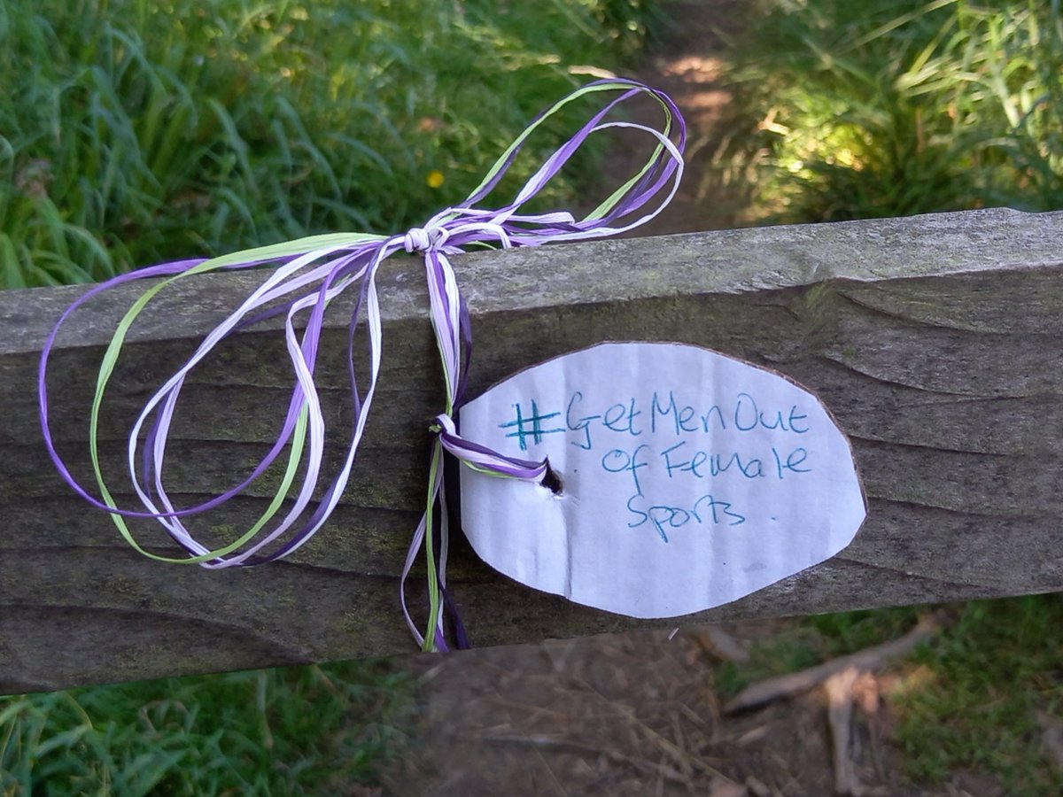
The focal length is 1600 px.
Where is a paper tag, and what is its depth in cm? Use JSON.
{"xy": [658, 477], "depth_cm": 46.0}
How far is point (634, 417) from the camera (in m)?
0.45
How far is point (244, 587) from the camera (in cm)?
48.1
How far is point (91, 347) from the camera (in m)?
0.44
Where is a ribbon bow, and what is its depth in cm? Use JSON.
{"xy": [314, 291], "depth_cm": 45.6}
